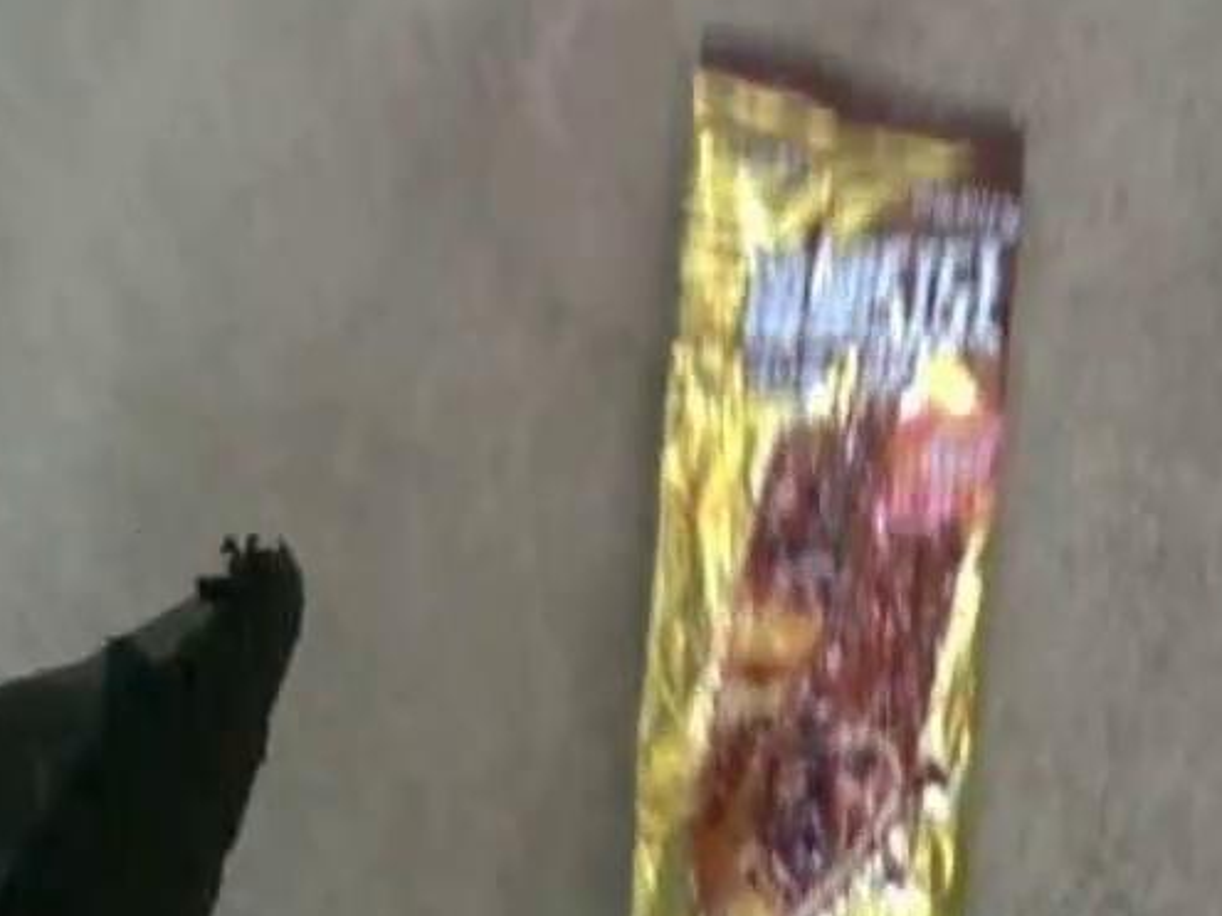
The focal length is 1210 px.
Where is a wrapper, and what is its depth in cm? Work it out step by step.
Position in the image: (830, 695)
Edges: (641, 702), (970, 731)
Size in pixels = sqrt((970 - 641)^2 + (731 - 702)^2) = 330 px
Actual size: about 7.0 cm
Distance from the camera = focal length * actual size / size in pixels = 1210 * 7.0 / 330 = 25.7 cm
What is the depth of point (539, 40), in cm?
28.2
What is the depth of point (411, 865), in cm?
25.6
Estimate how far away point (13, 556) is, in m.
0.26
